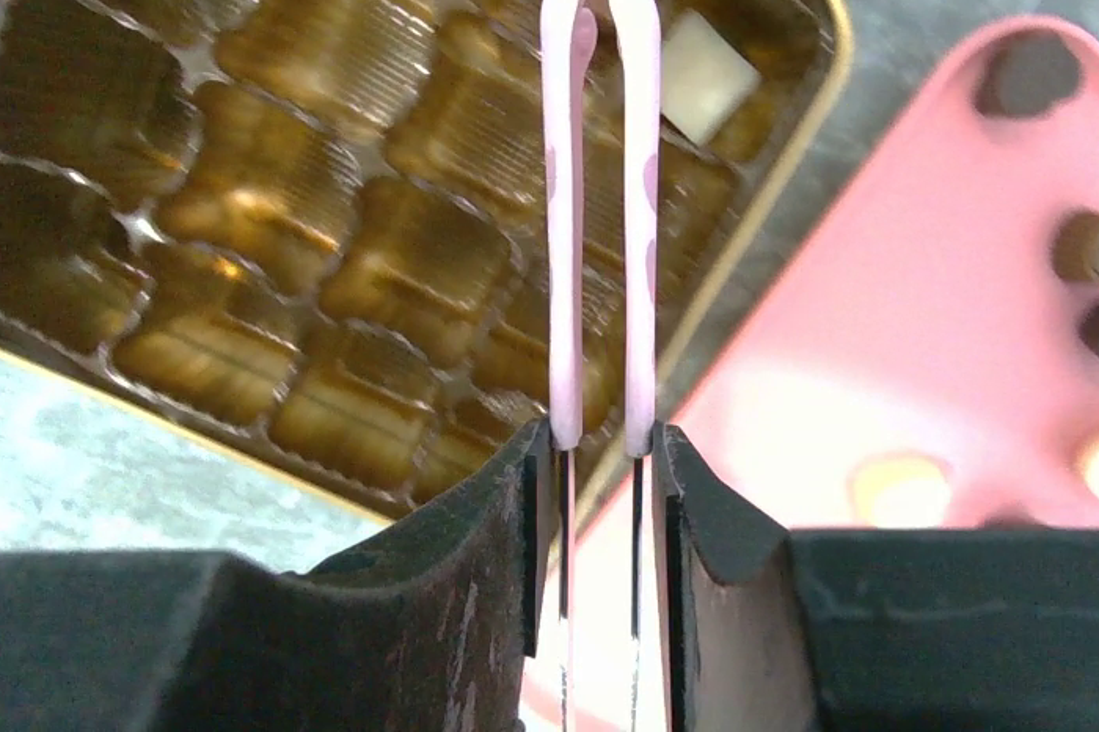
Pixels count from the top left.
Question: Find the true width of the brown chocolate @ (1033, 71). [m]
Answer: ~0.028 metres.

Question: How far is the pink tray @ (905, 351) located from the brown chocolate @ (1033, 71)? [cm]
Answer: ~9.7 centimetres.

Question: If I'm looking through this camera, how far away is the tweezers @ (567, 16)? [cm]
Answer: ~12.1 centimetres.

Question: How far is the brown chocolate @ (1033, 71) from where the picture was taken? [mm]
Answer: ~205 millimetres.

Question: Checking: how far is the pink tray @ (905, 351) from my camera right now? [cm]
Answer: ~24.5 centimetres.

